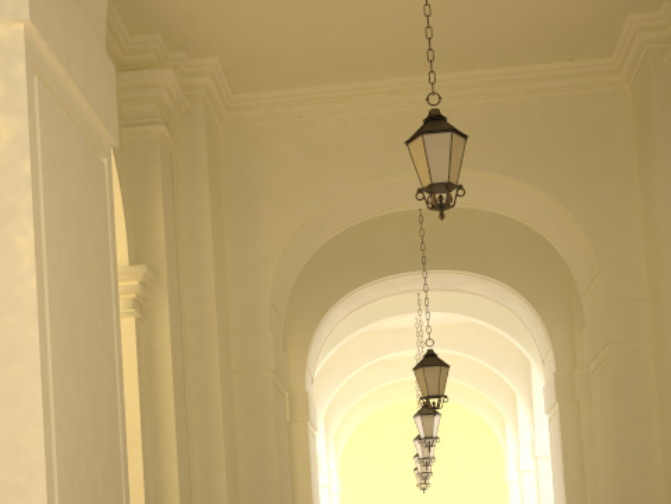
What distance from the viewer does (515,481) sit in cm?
3349

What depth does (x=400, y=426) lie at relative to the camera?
3958 cm

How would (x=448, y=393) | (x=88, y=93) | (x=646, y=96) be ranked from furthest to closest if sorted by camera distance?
(x=448, y=393) → (x=646, y=96) → (x=88, y=93)

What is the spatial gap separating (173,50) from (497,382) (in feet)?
63.5

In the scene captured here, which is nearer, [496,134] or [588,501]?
[496,134]

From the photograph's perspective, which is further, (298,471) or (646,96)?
(298,471)

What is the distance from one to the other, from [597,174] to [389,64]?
2.52m

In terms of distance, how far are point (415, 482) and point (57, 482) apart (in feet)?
115

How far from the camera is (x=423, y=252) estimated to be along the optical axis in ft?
59.5

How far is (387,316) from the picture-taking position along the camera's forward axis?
23.3 meters

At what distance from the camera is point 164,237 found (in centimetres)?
1188

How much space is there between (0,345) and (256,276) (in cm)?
881

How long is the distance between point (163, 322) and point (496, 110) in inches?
179

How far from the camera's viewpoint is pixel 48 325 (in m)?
4.90

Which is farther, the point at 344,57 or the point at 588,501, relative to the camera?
the point at 588,501

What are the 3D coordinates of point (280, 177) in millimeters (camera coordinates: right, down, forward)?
(-608, -794, 13808)

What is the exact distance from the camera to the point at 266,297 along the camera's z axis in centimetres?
1348

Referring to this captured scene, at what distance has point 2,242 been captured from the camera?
15.9ft

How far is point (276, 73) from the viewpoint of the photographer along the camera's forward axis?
13408mm

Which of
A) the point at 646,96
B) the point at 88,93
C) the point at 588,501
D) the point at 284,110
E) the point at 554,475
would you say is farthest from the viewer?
the point at 554,475

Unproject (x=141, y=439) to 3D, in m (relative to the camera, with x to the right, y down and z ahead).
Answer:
(-1.78, 1.69, 11.04)

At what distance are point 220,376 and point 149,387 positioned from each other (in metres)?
1.02

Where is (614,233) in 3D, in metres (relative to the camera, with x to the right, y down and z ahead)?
(2.97, -0.18, 13.41)
